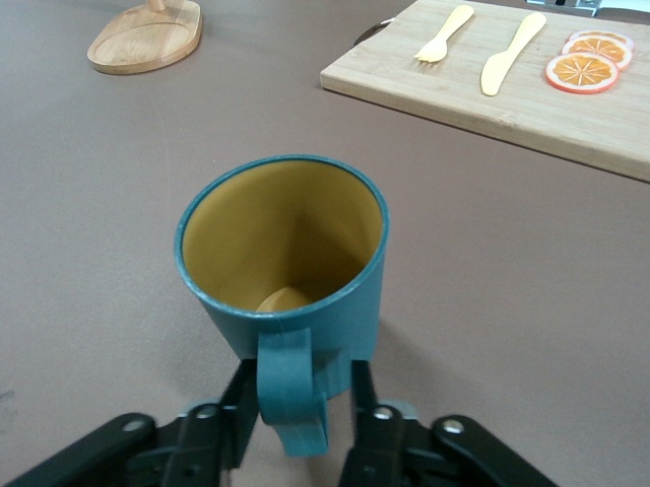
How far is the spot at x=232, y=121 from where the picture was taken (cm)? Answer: The spot at x=232, y=121 sits about 37.9cm away.
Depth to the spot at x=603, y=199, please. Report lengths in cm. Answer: Maybe 27.7cm.
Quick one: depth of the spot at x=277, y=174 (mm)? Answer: 176mm or so.
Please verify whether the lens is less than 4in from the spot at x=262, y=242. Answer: no
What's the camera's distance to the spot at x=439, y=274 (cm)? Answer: Roughly 24.7cm.
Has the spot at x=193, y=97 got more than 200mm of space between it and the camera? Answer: yes
